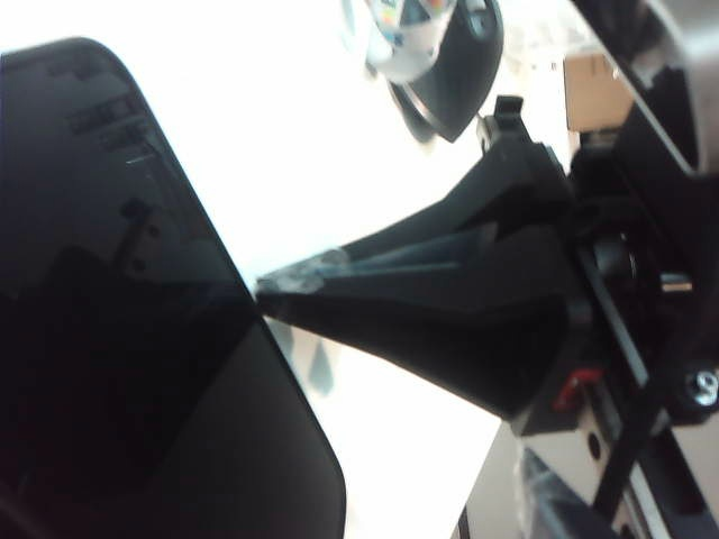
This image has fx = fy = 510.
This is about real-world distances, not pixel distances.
Between pixel [646, 240] and pixel [487, 248], what's the distance? -> 3.9 cm
How far away from the viewer does pixel [291, 285] sit? -> 13.8 cm
distance from camera to pixel [135, 198]? -> 10.9 cm
How far does the camera sit from pixel [646, 240]? -> 12.8 cm
Estimate the camera's range to pixel [92, 119]. -> 10.9 cm
Farther one, pixel [243, 126] or pixel [151, 280]? -> pixel [243, 126]
I'm wondering how far pixel [135, 198] is from pixel [291, 285]. -> 4.5 cm
